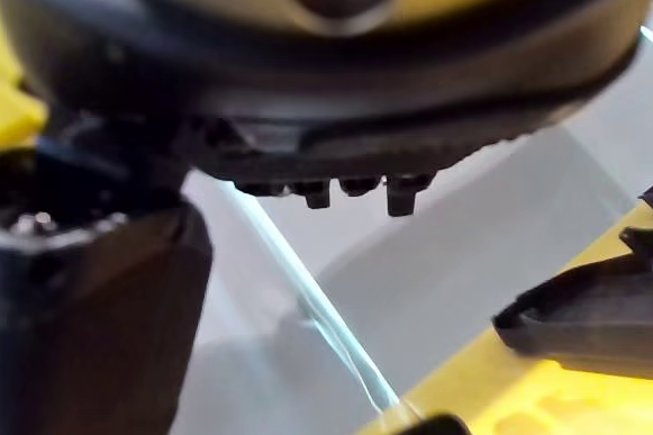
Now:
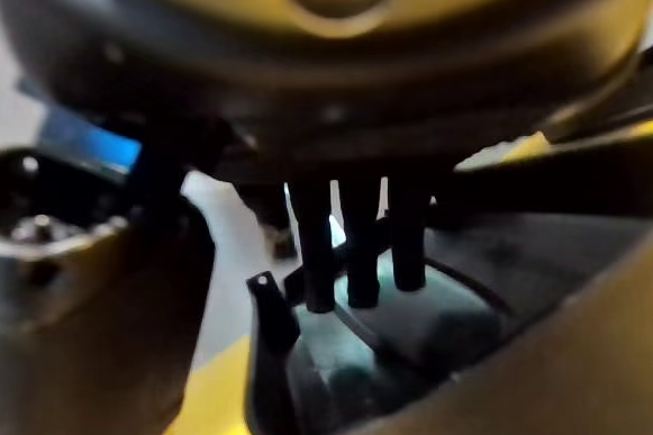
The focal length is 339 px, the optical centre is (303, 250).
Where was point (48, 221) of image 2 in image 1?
on the gripper
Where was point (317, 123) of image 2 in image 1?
on the gripper
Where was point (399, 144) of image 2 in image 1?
on the gripper
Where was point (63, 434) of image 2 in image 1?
on the gripper
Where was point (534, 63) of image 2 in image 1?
on the gripper
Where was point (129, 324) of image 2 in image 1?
on the gripper
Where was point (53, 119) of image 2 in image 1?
on the gripper
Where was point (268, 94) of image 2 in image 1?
on the gripper
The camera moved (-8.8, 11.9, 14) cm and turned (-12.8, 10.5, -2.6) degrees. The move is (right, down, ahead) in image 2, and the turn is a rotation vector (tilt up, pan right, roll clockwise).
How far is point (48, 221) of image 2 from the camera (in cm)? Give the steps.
Match in image 1: it moves with the camera, so can't triangulate
Estimated depth ≈ 5.7 cm
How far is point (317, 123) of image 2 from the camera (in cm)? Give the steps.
Match in image 1: it moves with the camera, so can't triangulate
Estimated depth ≈ 5.6 cm
